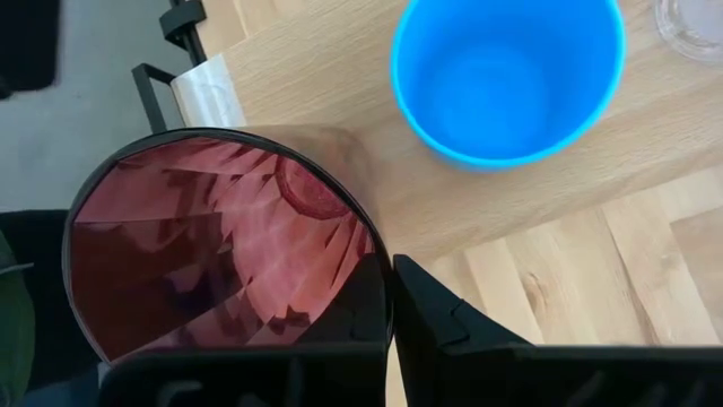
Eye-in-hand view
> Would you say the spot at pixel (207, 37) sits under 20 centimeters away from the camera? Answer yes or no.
No.
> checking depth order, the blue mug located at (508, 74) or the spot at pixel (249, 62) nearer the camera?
That would be the blue mug located at (508, 74).
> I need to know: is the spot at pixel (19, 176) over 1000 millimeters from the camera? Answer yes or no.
Yes.
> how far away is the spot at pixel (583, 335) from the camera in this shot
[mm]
Approximately 350 millimeters.
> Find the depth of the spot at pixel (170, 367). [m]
Around 0.036 meters.
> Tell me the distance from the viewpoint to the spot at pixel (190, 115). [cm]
About 26.6 centimeters from the camera.
